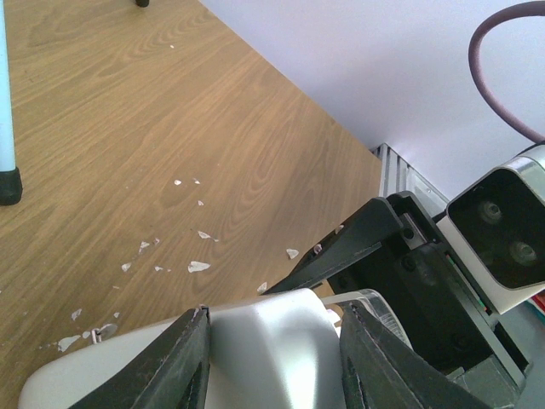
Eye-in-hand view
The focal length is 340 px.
The image puts the surface at (72, 201) at a depth of 27 cm.
In this image, the depth of the surface at (403, 73) is roughly 58 cm.
The depth at the surface at (355, 250) is 15 cm.
The surface at (161, 314) appears at a camera distance of 27 cm.
The surface at (161, 314) lies at a distance from the surface at (78, 65) of about 27 cm.
distance from the surface at (403, 73) to the surface at (355, 250) is roughly 54 cm
